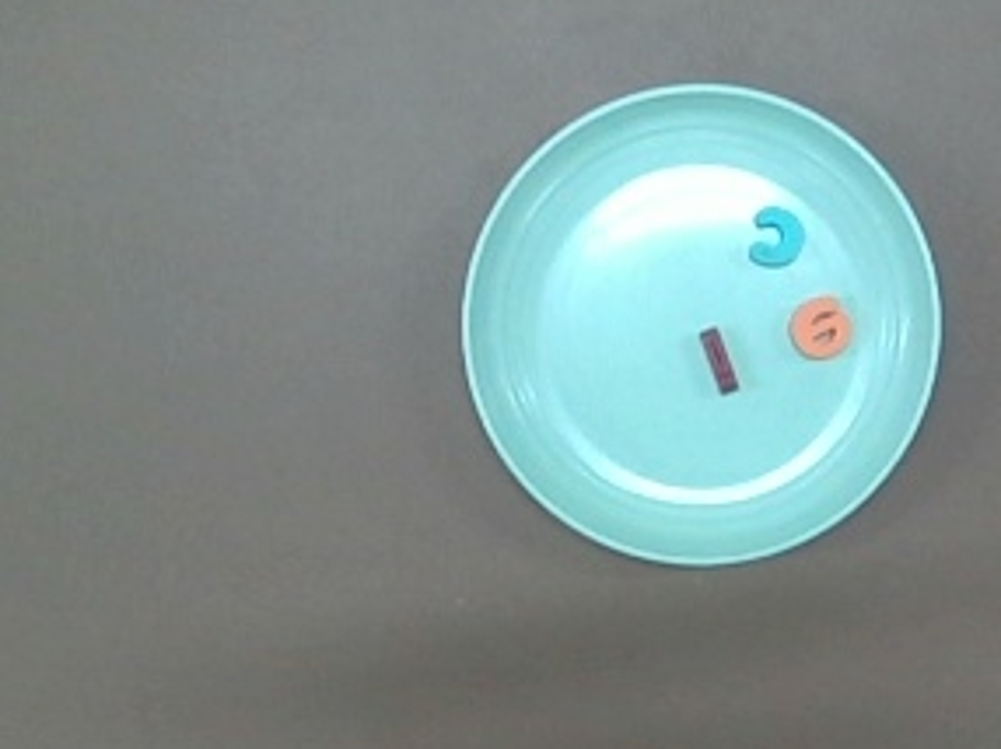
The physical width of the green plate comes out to 19.6 cm.
